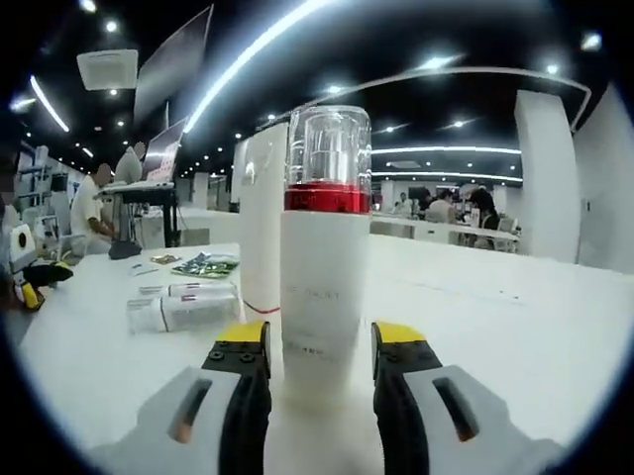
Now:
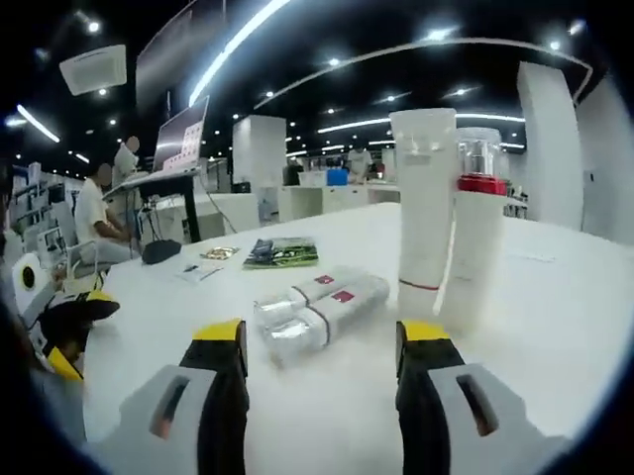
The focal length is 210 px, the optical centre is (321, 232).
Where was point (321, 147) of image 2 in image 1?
hidden
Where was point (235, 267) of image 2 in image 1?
[167, 271]
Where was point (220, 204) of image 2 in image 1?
[209, 220]
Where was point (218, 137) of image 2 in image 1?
[221, 154]
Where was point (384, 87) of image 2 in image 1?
[384, 118]
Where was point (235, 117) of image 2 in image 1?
[237, 136]
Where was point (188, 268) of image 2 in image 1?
[134, 266]
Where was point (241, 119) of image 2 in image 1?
[243, 139]
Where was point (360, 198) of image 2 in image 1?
hidden
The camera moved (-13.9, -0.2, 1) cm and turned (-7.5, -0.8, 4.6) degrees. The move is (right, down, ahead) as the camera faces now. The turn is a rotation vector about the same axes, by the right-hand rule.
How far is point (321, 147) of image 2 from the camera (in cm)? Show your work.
Match in image 1: hidden, so can't triangulate
Depth ≈ 496.7 cm
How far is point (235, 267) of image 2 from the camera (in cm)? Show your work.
Match in image 1: (167, 271)
Lens distortion: too large to triangulate
Depth ≈ 30.0 cm
